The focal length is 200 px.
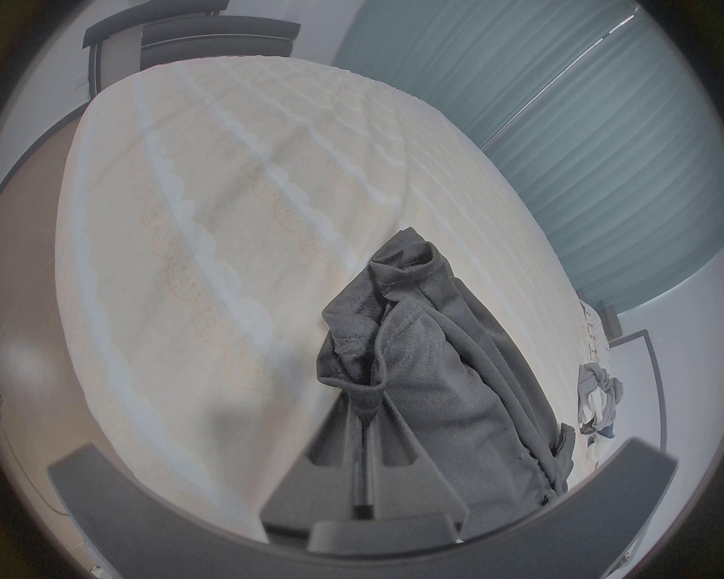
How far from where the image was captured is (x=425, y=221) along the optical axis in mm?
205

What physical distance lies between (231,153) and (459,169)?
1.484 ft

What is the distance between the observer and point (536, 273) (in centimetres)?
38.2

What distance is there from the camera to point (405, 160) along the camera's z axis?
0.24m

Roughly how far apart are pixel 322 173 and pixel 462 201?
249 millimetres

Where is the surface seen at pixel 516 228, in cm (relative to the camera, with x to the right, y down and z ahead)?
(42.1, -16.5, 43.3)

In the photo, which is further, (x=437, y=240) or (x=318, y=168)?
(x=437, y=240)

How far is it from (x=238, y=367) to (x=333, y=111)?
337 mm

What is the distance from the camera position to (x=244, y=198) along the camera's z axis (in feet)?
0.39

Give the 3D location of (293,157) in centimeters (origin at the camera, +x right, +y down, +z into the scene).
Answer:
(-6.2, -12.1, 15.3)

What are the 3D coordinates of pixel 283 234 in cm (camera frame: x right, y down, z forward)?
(-5.2, -3.7, 12.3)

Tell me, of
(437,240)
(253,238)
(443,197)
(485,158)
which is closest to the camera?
(253,238)

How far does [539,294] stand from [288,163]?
51.2cm

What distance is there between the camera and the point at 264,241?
115mm

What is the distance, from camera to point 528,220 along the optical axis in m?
0.66

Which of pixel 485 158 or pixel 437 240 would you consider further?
pixel 485 158

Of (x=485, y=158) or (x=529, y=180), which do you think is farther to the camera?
(x=529, y=180)

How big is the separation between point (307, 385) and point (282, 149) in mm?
193

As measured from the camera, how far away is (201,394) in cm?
7.0

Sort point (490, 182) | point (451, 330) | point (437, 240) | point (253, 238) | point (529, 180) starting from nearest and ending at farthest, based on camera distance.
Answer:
point (253, 238), point (451, 330), point (437, 240), point (490, 182), point (529, 180)

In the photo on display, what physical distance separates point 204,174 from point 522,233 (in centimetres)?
69.5

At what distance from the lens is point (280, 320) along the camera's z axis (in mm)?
103

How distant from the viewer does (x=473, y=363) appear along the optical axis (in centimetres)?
14.6
